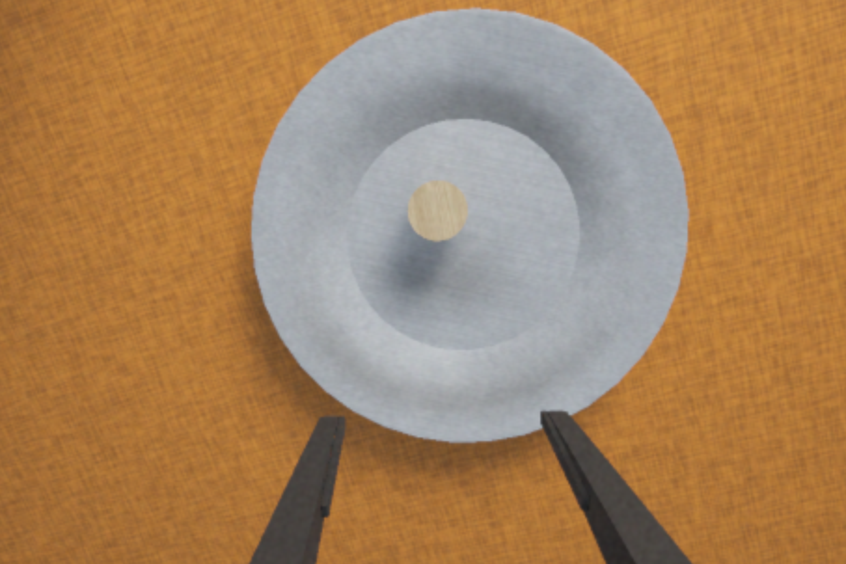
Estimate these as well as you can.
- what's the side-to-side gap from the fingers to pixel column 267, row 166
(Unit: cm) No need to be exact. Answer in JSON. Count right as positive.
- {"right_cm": -8}
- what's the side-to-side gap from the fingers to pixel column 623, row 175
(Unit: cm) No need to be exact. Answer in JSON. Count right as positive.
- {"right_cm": 9}
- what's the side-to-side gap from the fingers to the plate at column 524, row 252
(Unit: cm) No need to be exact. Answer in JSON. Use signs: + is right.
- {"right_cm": 5}
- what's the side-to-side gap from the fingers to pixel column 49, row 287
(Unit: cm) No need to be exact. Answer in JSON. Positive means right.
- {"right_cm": -21}
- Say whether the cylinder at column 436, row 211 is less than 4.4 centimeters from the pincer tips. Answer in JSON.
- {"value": false}
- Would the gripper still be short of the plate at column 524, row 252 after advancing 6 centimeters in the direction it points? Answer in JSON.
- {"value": true}
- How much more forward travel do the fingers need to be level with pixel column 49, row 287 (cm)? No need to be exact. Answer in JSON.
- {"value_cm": 12}
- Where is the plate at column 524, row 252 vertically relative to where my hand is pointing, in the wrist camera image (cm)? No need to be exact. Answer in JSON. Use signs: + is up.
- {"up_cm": 2}
